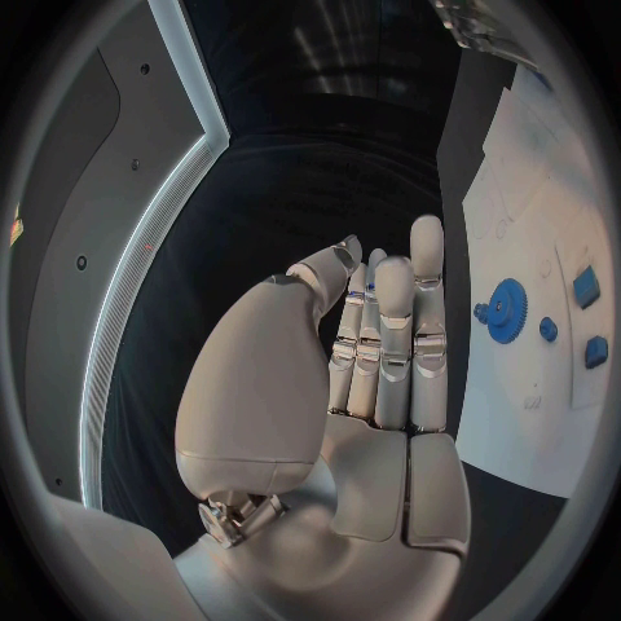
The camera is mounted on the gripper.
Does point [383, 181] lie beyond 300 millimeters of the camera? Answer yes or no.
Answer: Yes.
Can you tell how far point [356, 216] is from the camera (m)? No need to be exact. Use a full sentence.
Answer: The distance between the lens and point [356, 216] is 0.74 meters.
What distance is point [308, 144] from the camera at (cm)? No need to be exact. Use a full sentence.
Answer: The range from the camera to point [308, 144] is 95 centimeters.
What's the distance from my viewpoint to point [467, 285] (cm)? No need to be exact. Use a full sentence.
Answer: The depth of point [467, 285] is 24 centimeters.
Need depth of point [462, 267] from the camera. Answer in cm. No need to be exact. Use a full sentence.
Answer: Point [462, 267] appears at a camera distance of 27 centimeters.
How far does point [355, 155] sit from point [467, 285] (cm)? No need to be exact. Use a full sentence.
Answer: Taking depth into account, point [467, 285] and point [355, 155] are 93 centimeters apart.
